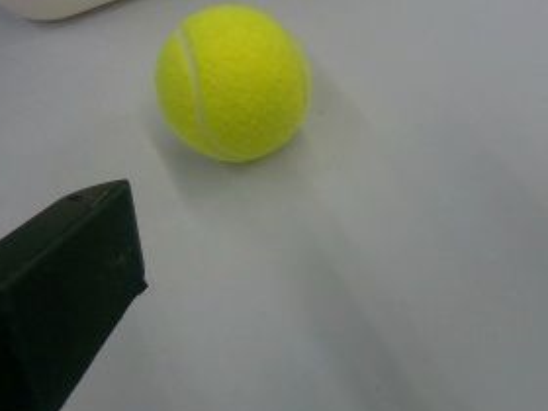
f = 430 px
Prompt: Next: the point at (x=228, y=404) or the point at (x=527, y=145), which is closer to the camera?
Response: The point at (x=228, y=404)

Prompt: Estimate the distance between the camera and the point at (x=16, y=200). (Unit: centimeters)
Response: 21.2 centimetres

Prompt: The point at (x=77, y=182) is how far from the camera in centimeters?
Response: 21.5 centimetres

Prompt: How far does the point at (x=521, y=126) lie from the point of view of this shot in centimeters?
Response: 21.8 centimetres

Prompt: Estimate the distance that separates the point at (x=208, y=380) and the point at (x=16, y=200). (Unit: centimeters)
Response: 12.5 centimetres

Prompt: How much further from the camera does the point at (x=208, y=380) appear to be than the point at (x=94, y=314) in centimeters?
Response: 9.2 centimetres

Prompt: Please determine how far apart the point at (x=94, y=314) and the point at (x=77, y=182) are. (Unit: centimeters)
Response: 15.3 centimetres

